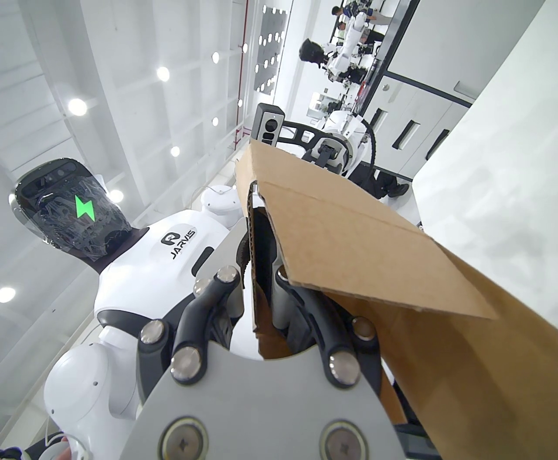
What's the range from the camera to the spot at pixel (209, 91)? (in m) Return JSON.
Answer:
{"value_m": 4.834}
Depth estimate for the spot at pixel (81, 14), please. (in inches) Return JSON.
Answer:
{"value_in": 90.6}
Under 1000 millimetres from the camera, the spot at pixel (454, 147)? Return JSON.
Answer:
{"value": true}
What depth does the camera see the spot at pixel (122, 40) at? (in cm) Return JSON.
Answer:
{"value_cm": 292.9}
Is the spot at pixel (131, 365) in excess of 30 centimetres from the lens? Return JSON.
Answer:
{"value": true}
